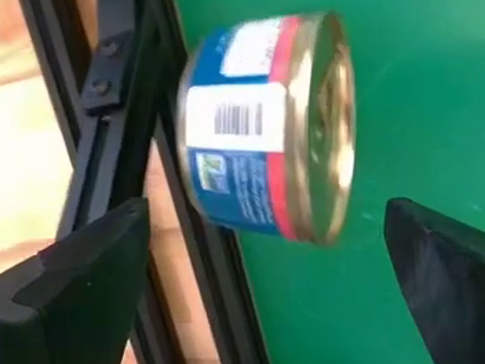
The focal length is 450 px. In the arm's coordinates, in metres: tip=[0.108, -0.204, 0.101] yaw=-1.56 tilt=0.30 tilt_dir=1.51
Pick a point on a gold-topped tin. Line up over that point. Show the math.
Gold-topped tin: pixel (275, 127)
Where the gripper would land: (291, 171)
Gap right in the picture ≈ -0.006 m
Gap up in the picture ≈ 0.013 m
Picture right, in the arm's axes = (cos(yaw), sin(yaw)) = (cos(-1.56), sin(-1.56)) = (0.011, -1.000)
Picture up, in the arm's axes = (-sin(yaw), cos(yaw)) = (1.000, 0.011)
Move = gap right × picture right + gap up × picture up = -0.006 × (0.011, -1.000) + 0.013 × (1.000, 0.011) = (0.013, 0.006) m
Target = tip + move = (0.108, -0.204) + (0.013, 0.006) = (0.121, -0.198) m
Distance to move = √(0.013² + 0.006²) = 0.014 m
Lined up already (within 0.02 m)? 0.014 < 0.02, so yes
